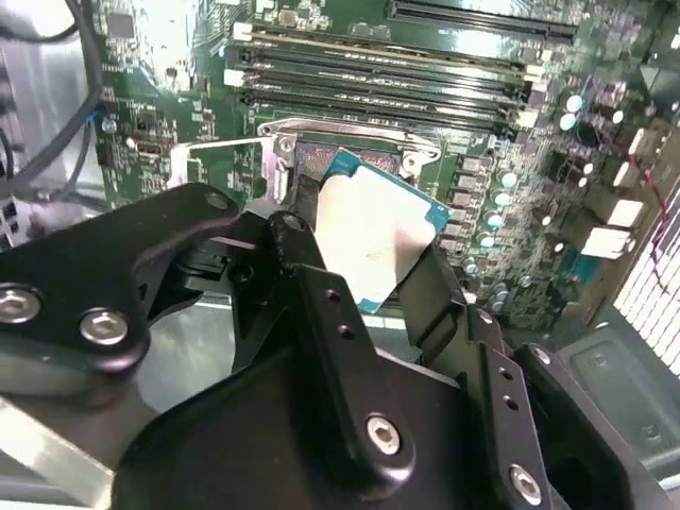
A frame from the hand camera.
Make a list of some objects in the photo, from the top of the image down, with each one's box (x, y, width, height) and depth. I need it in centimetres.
1. black cable: [0, 0, 104, 199], 19.0 cm
2. green computer motherboard: [84, 0, 591, 332], 21.9 cm
3. black cable: [49, 122, 43, 80], 27.0 cm
4. red wire: [601, 134, 76, 165], 22.5 cm
5. black cable: [61, 192, 49, 22], 27.6 cm

